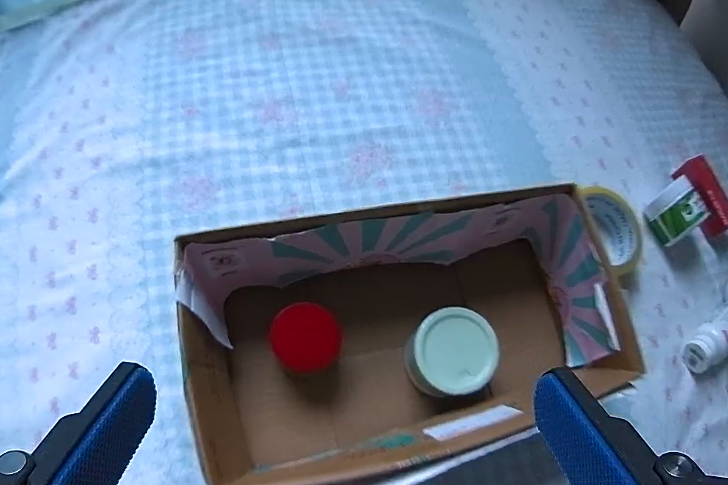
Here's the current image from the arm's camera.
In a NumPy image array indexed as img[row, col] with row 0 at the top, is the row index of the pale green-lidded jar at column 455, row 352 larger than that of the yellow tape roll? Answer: yes
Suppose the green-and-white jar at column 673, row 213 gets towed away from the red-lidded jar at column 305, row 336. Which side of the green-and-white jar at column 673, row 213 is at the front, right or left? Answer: right
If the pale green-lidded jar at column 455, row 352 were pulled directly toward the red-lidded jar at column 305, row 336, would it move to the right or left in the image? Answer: left
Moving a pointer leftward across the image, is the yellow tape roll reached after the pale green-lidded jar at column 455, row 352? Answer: no
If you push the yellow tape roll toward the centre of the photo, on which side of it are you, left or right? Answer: right
